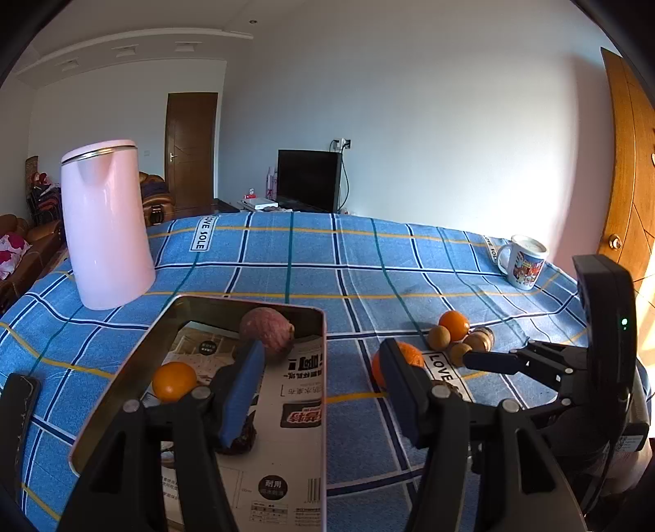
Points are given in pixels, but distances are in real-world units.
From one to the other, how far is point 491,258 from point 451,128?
100.8 cm

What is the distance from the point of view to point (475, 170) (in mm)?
1033

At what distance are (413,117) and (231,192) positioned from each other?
304.2 cm

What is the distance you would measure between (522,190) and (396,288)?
3.599ft

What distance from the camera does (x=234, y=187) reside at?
3380mm

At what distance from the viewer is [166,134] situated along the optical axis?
2.946 meters

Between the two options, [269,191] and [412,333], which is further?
[269,191]

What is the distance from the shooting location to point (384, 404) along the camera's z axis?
0.187 metres

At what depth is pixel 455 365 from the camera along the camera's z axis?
0.755 ft

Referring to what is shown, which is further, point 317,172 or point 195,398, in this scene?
point 317,172

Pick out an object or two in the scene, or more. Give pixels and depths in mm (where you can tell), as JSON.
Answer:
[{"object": "purple-red round fruit", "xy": [266, 332], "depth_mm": 194}, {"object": "printed mug", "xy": [524, 262], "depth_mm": 390}, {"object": "tall pink kettle", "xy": [105, 229]}]

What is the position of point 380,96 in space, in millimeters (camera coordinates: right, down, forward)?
(395, -1208, 1291)

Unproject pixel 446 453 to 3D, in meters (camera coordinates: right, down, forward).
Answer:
(0.033, 0.045, 0.047)

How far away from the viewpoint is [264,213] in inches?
17.55

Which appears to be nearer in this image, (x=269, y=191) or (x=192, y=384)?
(x=192, y=384)

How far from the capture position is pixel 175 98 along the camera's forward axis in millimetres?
2713

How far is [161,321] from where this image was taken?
191 mm

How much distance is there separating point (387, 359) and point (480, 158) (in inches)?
53.62
